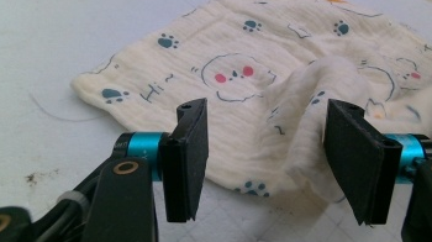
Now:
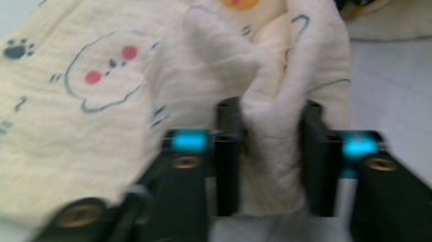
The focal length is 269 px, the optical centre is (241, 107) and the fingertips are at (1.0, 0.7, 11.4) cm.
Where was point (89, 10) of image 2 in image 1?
[219, 32]
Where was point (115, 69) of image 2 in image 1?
[236, 78]
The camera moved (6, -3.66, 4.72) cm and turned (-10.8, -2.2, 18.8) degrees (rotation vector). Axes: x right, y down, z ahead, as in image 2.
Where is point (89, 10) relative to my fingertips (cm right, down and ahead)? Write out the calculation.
In image 1: (219, 32)
Lens distortion: small
Corrected for the turn = (219, 32) rotated by (10.8, 2.2, -18.8) degrees = (195, -14)
Shift in x = 195 - 89 = 106 px
Pixels from centre = 195 - 241 = -46 px
Depth = (focal length · move right - pixels from centre · move ahead) / shift = (269 · 6 - (-46) · 4.72) / 106 = (1614 - (-217.12)) / 106 = 1831.12 / 106 = 17.3 cm
Right of the camera = (x - centre x) · depth / focal length = (89 - 241) · 17.3 / 269 = -9.8 cm
Down from the camera = (y - centre y) · depth / focal length = (10 - 107) · 17.3 / 269 = -6.2 cm
Offset = (right, down, depth) - fingertips = (-9.8, -6.2, 17.3) - (1.0, 0.7, 11.4) = (-10.8, -6.9, 5.9) cm
Between the fingers? no
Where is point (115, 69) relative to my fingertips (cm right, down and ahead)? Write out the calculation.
In image 1: (236, 78)
Lens distortion: small
Corrected for the turn = (236, 78) rotated by (10.8, 2.2, -18.8) degrees = (228, 28)
Shift in x = 228 - 115 = 113 px
Pixels from centre = 228 - 241 = -13 px
Depth = (focal length · move right - pixels from centre · move ahead) / shift = (269 · 6 - (-13) · 4.72) / 113 = (1614 - (-61.36)) / 113 = 1675.36 / 113 = 14.8 cm
Right of the camera = (x - centre x) · depth / focal length = (115 - 241) · 14.8 / 269 = -6.9 cm
Down from the camera = (y - centre y) · depth / focal length = (69 - 107) · 14.8 / 269 = -2.1 cm
Offset = (right, down, depth) - fingertips = (-6.9, -2.1, 14.8) - (1.0, 0.7, 11.4) = (-7.9, -2.8, 3.4) cm
Between the fingers? no
